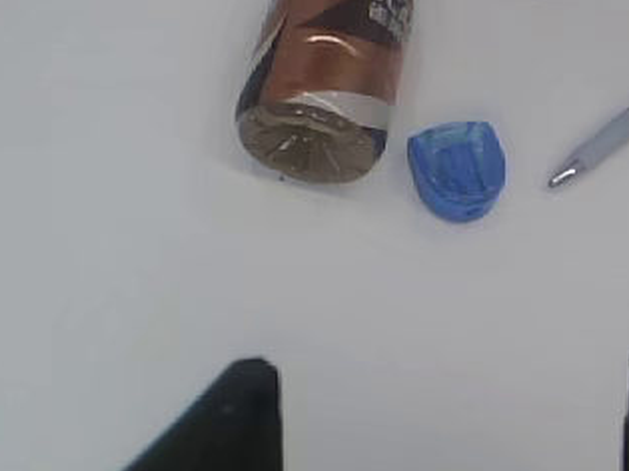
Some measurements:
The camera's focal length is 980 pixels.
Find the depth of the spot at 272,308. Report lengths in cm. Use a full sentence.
The spot at 272,308 is at a depth of 38.3 centimeters.
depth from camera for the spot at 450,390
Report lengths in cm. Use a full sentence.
The range from the camera to the spot at 450,390 is 37.4 centimeters.
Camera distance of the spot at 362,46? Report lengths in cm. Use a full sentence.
The picture puts the spot at 362,46 at a depth of 36.3 centimeters.
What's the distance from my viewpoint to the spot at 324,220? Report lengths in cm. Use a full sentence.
The spot at 324,220 has a depth from the camera of 39.7 centimeters.
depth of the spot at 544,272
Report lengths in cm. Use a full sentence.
The spot at 544,272 has a depth from the camera of 39.3 centimeters.
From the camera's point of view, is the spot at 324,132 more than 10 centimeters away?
Yes
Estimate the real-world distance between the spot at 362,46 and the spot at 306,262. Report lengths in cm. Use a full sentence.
The spot at 362,46 and the spot at 306,262 sit about 8.8 centimeters from each other.
